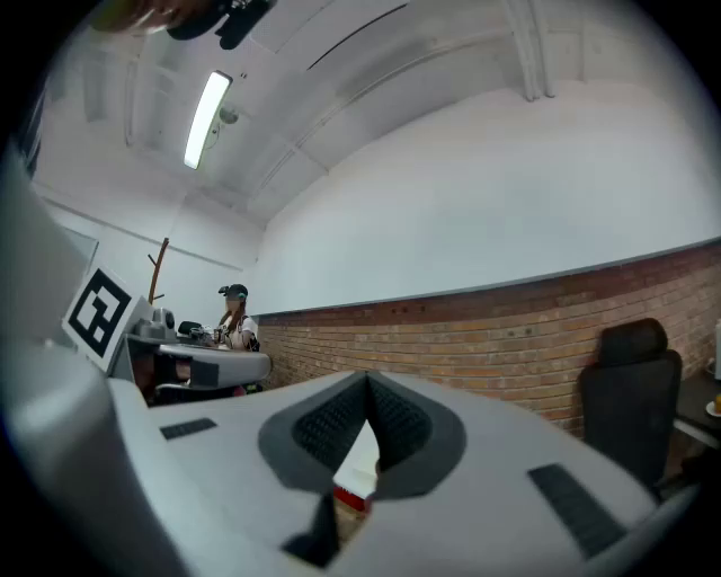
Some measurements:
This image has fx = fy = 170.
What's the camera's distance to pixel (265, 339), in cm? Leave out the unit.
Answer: 216.1
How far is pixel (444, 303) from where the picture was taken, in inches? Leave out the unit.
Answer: 35.0
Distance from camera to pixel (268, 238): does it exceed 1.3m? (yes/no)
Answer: Yes.
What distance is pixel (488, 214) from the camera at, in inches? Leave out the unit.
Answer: 28.0
